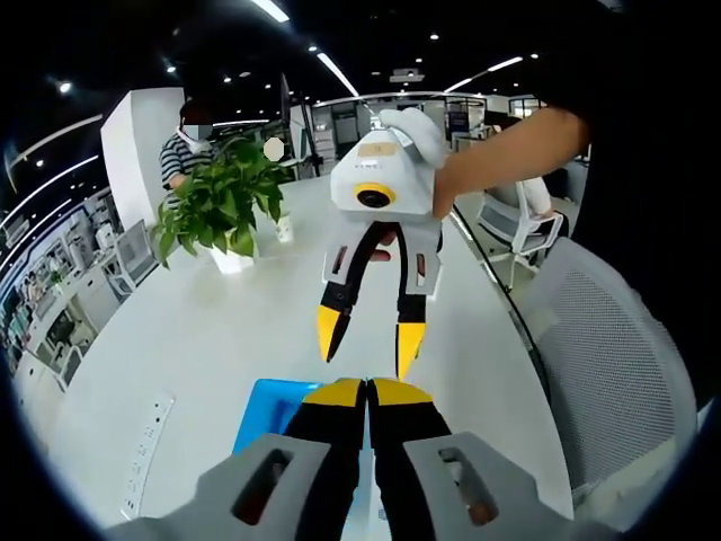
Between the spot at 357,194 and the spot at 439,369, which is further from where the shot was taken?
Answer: The spot at 439,369.
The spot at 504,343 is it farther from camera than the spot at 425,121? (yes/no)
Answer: Yes.
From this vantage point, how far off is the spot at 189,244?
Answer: 48.7 cm.
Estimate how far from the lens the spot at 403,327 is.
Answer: 17.6 cm.
